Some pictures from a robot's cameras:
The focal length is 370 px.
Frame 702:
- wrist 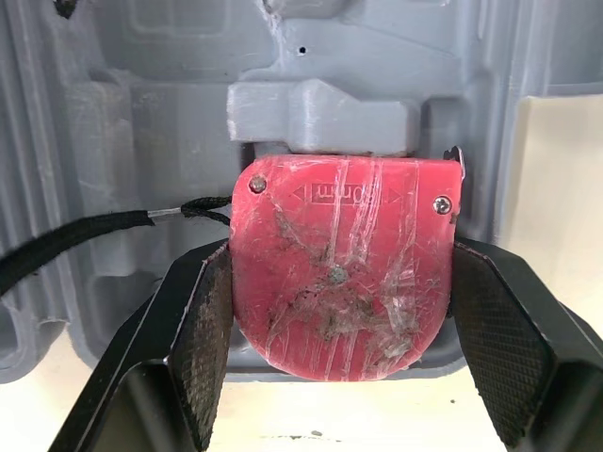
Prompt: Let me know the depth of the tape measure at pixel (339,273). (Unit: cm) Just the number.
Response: 8.8

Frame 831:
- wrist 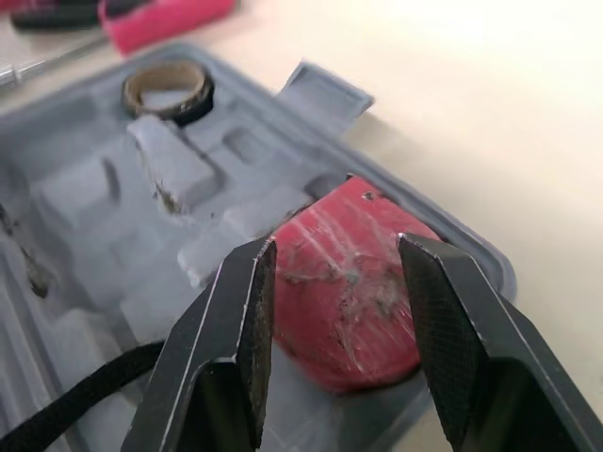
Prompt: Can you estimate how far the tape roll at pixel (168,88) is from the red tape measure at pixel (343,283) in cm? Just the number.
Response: 14.7

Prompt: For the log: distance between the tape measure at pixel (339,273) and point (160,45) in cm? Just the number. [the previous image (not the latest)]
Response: 7.6

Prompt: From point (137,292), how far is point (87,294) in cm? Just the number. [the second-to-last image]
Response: 1.3

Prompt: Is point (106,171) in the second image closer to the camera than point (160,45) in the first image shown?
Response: no

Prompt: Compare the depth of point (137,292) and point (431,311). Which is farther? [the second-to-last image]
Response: point (137,292)

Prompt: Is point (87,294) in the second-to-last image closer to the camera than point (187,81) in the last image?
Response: yes

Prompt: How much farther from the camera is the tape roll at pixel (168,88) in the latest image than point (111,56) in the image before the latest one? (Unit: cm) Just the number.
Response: 9.7

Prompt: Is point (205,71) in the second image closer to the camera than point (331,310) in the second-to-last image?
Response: no

